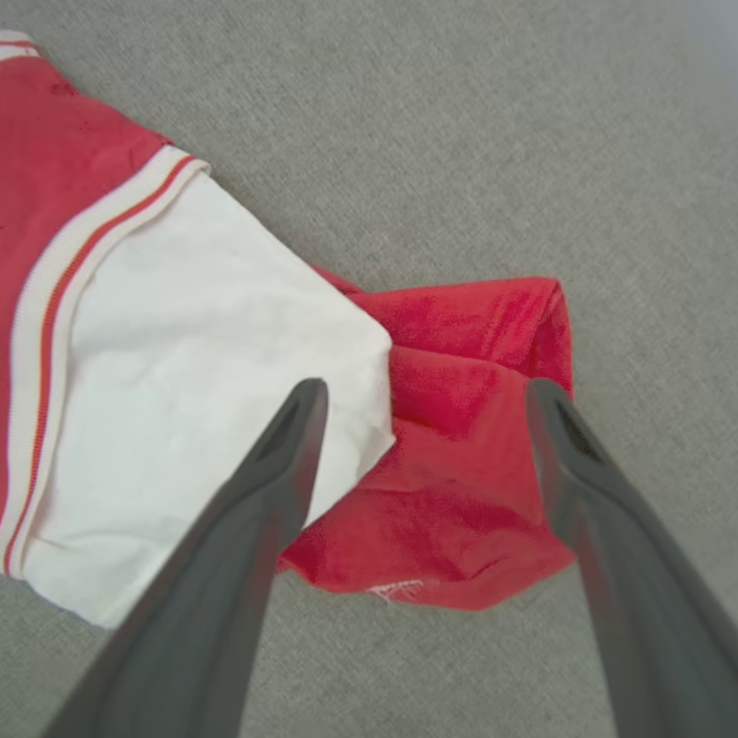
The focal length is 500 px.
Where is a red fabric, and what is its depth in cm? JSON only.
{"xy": [435, 534], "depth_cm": 18.4}
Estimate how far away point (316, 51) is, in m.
0.209
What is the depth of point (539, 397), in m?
0.098
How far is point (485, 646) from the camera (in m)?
0.210
